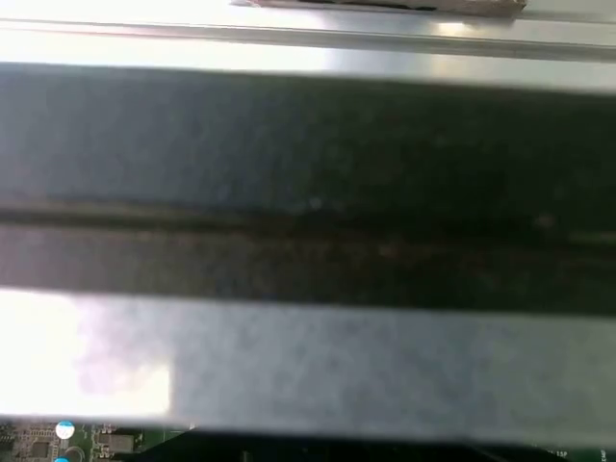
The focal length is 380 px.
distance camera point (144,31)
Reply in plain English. From the viewpoint of this photo, point (144,31) is 0.202 m away.
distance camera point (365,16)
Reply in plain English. From the viewpoint of this photo, point (365,16) is 0.204 m away.
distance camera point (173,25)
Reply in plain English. From the viewpoint of this photo, point (173,25) is 0.202 m away.
